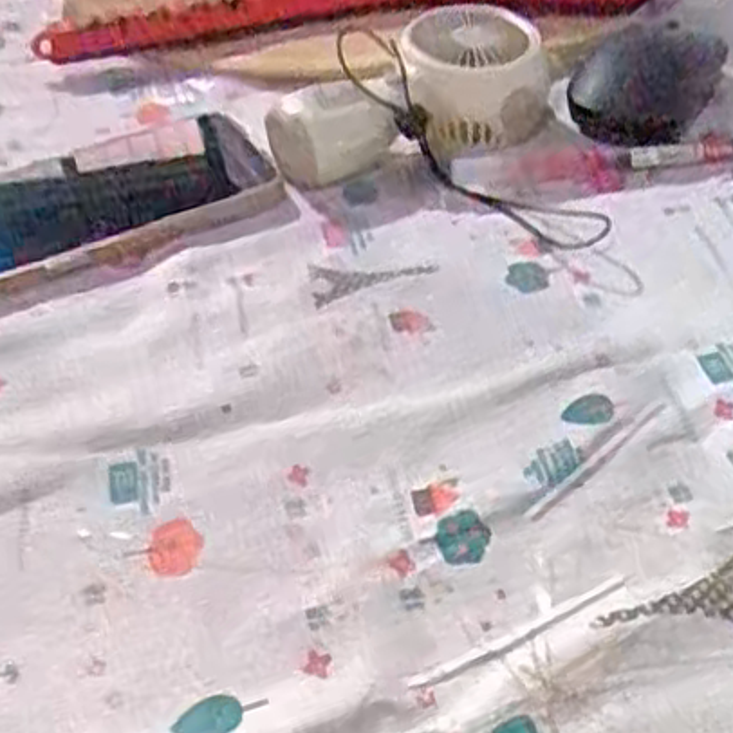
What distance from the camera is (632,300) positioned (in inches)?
17.35

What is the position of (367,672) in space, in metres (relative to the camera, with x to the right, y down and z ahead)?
(0.000, 0.085, 0.318)

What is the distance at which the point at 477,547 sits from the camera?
1.155ft

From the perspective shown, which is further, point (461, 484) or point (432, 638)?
point (461, 484)

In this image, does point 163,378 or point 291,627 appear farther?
point 163,378

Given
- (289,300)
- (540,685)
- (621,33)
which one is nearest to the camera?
(540,685)

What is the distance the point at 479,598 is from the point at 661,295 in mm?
162

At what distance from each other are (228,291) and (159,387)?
63 mm

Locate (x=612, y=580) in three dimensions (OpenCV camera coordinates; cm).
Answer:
(7.3, 6.4, 33.8)

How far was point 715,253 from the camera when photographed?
45.9 cm

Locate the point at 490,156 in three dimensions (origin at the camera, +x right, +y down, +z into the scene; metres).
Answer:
(0.055, -0.093, 0.509)

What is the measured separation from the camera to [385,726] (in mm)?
306

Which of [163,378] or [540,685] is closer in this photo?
[540,685]

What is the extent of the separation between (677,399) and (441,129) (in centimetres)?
18.0

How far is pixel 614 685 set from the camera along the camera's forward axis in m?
0.313

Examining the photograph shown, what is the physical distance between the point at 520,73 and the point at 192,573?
0.905 feet

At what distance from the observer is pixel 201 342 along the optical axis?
43.3 centimetres

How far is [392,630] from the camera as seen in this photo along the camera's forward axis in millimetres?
329

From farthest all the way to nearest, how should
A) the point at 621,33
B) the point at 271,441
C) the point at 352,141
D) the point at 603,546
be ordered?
1. the point at 621,33
2. the point at 352,141
3. the point at 271,441
4. the point at 603,546

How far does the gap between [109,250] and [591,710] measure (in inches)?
10.67

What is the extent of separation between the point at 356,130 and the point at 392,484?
7.60 inches

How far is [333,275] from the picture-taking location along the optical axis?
466 mm

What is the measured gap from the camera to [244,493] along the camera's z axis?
0.374 meters
